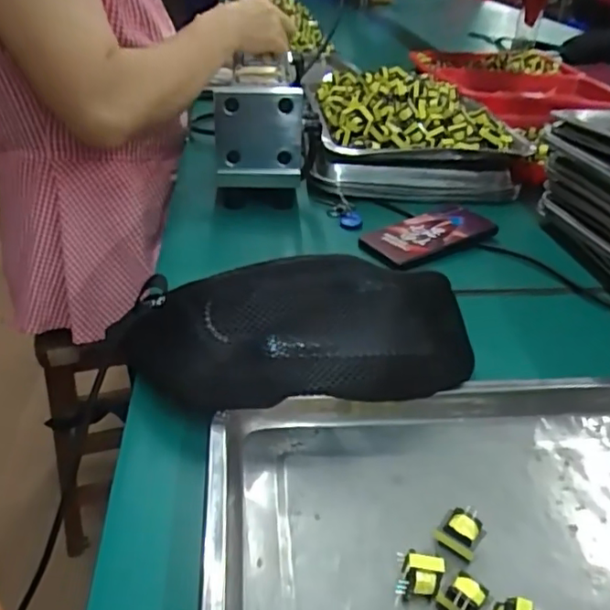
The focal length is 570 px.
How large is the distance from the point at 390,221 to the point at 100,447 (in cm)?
75.1

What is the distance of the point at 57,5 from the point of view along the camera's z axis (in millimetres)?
604

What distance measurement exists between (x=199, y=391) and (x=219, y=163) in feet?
1.283

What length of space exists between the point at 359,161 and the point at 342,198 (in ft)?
0.183

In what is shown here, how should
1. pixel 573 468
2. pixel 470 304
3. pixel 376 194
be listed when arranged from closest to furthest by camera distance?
pixel 573 468 → pixel 470 304 → pixel 376 194

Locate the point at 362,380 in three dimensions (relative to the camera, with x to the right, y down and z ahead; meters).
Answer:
(0.040, 0.053, 0.398)

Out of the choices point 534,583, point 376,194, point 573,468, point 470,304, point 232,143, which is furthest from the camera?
point 376,194

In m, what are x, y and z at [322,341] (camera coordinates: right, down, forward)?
(0.013, 0.027, 0.416)

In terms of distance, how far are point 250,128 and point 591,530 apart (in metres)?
0.532

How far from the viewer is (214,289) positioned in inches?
16.94

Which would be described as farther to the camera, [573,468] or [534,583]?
[573,468]

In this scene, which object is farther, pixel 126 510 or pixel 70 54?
pixel 70 54

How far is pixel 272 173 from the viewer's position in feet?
2.326

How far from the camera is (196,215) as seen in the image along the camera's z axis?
75.5cm

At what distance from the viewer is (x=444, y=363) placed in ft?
1.395

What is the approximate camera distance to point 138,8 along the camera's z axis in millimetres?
728

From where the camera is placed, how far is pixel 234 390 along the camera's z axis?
1.274 feet

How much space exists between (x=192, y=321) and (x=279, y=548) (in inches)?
6.84

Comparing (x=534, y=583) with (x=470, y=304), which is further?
(x=470, y=304)

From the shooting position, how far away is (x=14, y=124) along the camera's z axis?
75.4cm

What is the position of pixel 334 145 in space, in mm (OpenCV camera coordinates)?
(40, -217, 783)

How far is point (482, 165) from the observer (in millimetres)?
786

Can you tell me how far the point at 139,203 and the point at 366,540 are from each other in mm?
631
